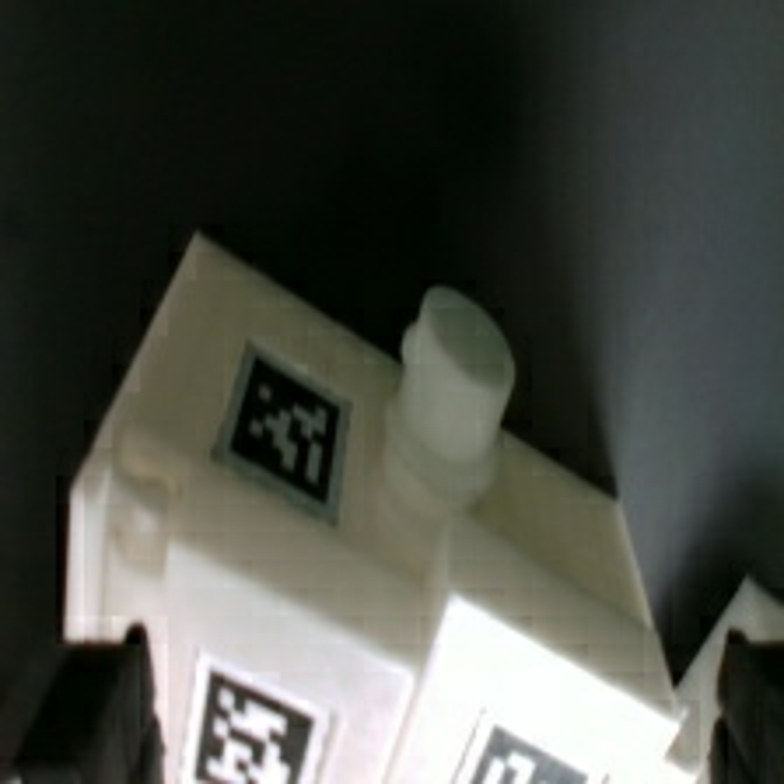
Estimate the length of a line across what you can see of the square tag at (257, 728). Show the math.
True size ≈ 2.5 cm
Opposite edges: (192, 718), (323, 740)
Size in pixels = sqrt((323 - 192)^2 + (740 - 718)^2) = 133 px
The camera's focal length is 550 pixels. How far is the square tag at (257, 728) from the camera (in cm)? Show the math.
Distance = focal length * true size / size in pixels = 550 * 2.5 / 133 = 10.3 cm
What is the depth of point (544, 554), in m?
0.131
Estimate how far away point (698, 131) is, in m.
0.126
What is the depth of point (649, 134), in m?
0.127
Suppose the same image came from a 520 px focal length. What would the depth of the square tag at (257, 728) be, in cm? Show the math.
Distance = focal length * true size / size in pixels = 520 * 2.5 / 133 = 9.8 cm
